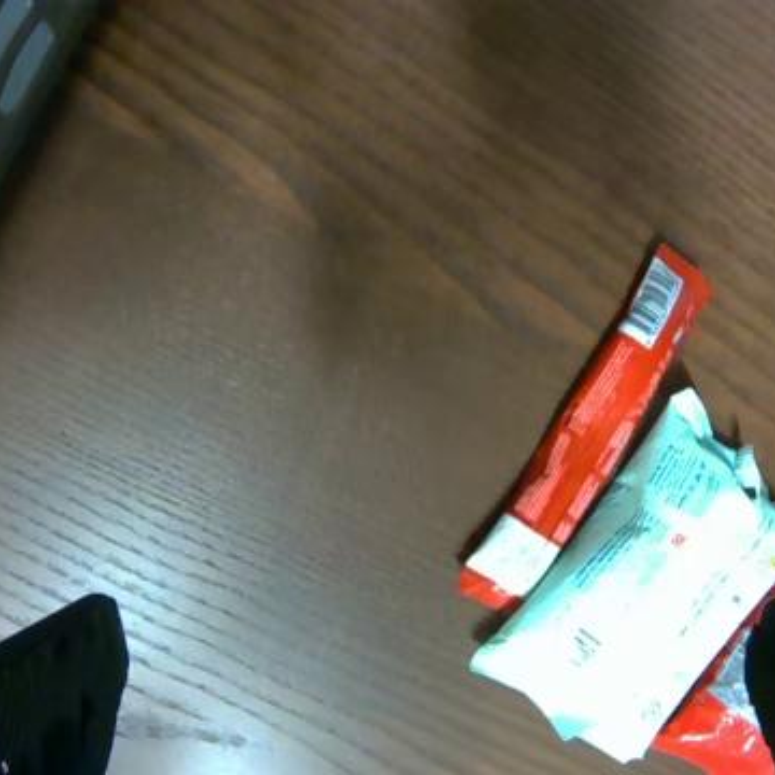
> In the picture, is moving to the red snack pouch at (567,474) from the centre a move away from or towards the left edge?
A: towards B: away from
B: away from
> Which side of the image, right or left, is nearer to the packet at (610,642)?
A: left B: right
B: right
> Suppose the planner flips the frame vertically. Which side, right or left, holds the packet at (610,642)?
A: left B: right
B: right
